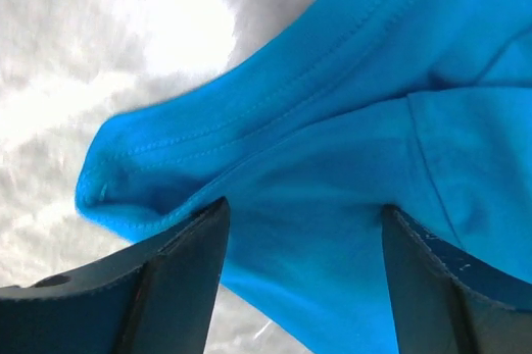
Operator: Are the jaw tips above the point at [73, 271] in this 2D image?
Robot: yes
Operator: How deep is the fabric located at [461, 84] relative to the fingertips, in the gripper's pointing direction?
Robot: roughly 1.8 centimetres
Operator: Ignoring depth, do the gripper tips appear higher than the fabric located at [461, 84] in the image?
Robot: no
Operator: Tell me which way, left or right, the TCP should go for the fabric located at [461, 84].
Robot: right
